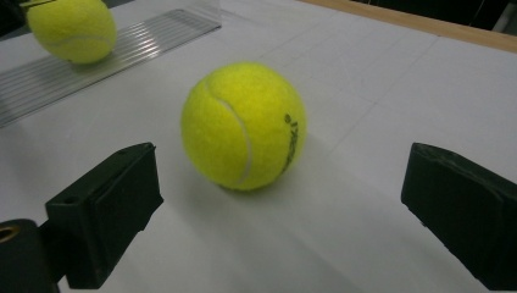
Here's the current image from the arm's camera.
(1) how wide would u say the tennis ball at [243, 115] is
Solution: About 62 mm.
